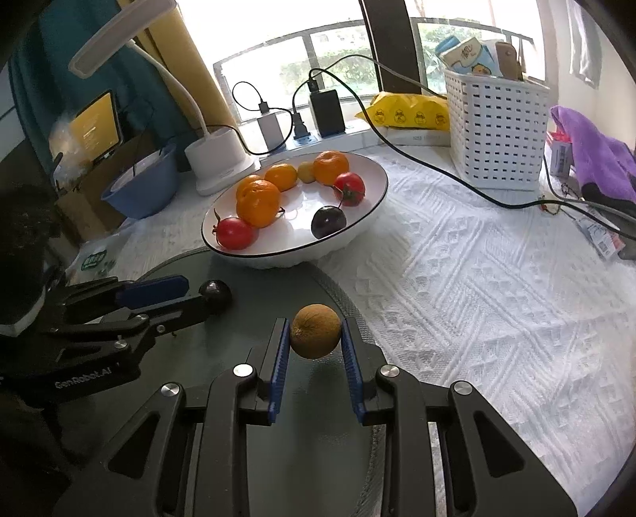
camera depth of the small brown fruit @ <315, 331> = 0.110 metres.
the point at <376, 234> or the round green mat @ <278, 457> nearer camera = The round green mat @ <278, 457>.
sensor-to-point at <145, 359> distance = 0.159 metres.
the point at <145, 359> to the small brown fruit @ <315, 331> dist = 0.159 metres.
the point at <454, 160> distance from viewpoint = 0.236 metres.
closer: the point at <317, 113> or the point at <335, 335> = The point at <335, 335>.
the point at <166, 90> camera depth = 0.301 metres.
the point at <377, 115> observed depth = 0.288 metres.
